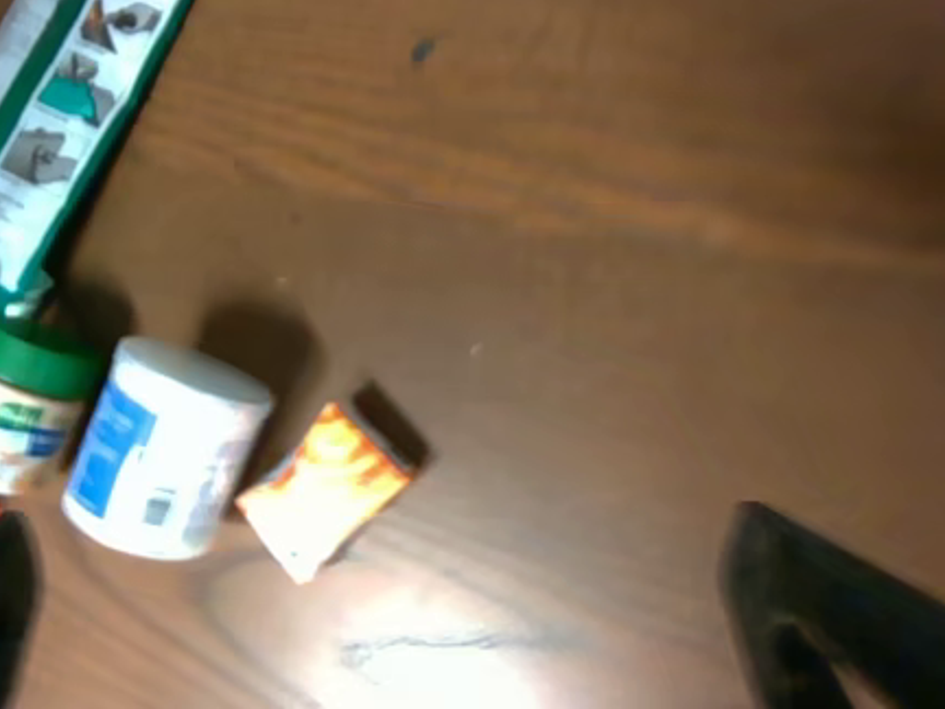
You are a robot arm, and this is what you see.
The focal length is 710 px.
max dimension of the orange packet at [342, 475] ... 73 millimetres
width of the orange packet at [342, 475] in scene ... 45 millimetres
the green packet at [7, 169] depth from viewpoint ... 430 millimetres
